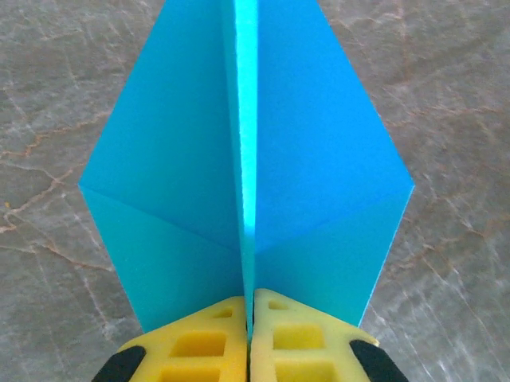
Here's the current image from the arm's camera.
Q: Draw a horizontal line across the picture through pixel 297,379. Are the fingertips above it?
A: Yes.
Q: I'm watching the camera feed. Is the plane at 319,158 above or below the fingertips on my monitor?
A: In the photo, the plane at 319,158 is above the fingertips.
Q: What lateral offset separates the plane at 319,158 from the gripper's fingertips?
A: I'd say 0.015 m right.
